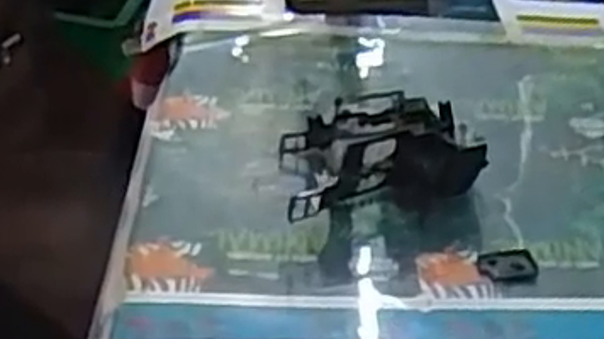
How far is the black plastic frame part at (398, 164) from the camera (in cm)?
56.5
